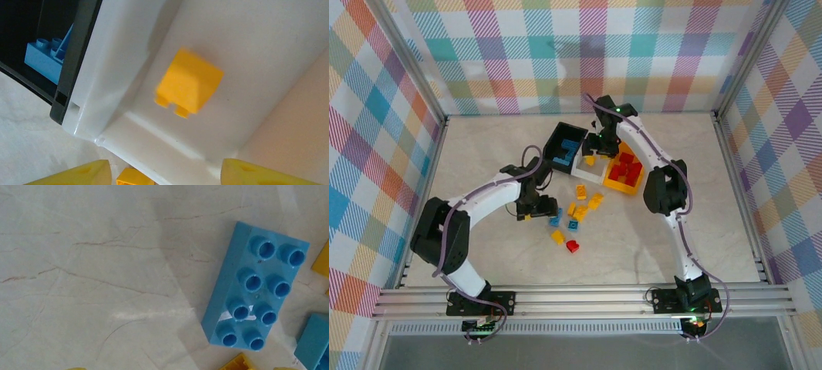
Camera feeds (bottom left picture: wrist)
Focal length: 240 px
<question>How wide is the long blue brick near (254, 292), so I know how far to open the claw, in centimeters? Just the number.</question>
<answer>3.6</answer>
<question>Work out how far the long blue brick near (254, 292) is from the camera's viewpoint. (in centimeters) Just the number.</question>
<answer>11.7</answer>
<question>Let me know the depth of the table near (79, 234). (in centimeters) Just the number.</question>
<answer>11.4</answer>
